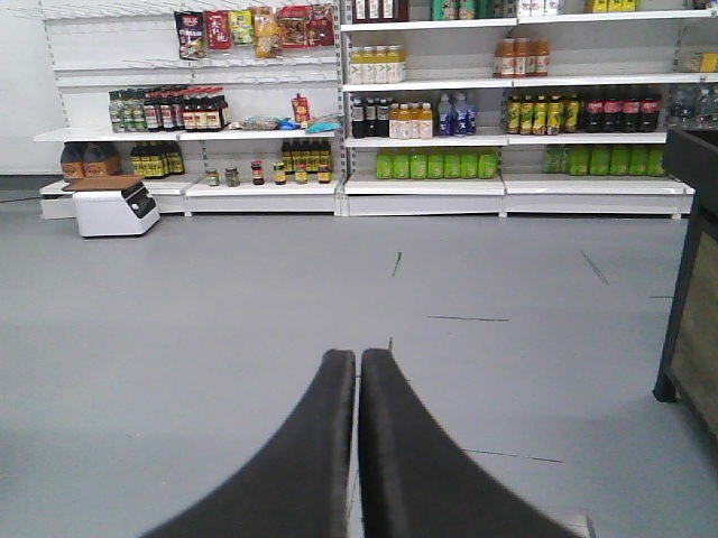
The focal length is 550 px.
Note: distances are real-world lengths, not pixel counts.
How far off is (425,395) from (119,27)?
2.97 metres

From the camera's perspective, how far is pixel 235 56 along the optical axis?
132.91 inches

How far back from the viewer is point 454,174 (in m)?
3.30

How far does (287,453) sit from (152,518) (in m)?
1.42

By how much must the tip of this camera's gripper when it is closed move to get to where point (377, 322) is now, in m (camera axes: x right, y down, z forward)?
(0.085, 0.229, 1.960)

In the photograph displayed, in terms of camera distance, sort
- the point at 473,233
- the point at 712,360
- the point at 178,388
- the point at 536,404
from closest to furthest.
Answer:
the point at 712,360, the point at 536,404, the point at 178,388, the point at 473,233

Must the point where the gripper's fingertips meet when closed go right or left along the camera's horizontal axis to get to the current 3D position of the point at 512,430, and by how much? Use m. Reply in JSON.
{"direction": "right", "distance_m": 0.419}

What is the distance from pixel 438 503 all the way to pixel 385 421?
0.074 feet

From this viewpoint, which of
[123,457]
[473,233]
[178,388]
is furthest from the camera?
[473,233]

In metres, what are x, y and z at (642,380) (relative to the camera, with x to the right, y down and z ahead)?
(0.869, 0.384, 1.691)

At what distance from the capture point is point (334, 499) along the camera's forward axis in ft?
0.21

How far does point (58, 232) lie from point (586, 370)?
2.85m

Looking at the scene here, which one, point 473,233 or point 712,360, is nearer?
point 712,360

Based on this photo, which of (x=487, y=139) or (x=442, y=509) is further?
(x=487, y=139)

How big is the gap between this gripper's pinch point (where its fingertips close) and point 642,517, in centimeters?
136.7

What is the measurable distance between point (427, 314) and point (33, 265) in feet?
6.46

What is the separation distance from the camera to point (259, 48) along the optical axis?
3311 mm

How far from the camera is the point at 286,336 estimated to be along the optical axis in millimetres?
2011

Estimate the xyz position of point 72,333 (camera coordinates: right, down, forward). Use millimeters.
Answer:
(-1053, 299, 2099)

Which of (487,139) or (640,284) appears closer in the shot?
(640,284)

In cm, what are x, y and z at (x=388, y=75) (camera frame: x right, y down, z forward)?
(18.6, -97.3, 303.6)

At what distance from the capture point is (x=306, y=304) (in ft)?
7.34

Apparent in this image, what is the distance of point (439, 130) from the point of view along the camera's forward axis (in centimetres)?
318.3

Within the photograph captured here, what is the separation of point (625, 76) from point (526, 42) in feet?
1.78

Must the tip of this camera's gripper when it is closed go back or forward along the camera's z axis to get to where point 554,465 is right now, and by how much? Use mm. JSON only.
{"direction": "forward", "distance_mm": 1245}

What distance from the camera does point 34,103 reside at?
12.095 ft

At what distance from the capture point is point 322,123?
10.682ft
